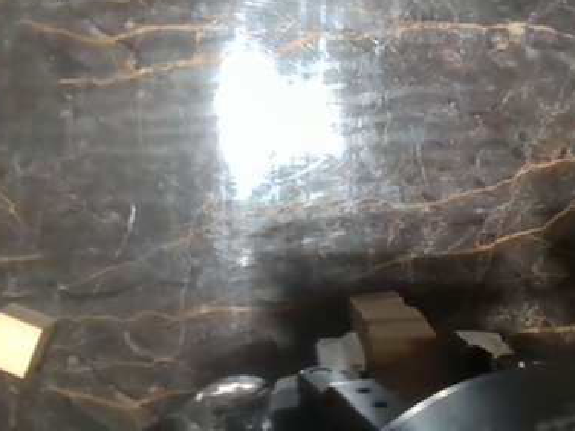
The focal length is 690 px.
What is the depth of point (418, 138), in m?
0.279
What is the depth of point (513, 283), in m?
0.281
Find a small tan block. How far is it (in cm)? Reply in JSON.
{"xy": [12, 346], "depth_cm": 25.9}
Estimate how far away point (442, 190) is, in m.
0.280
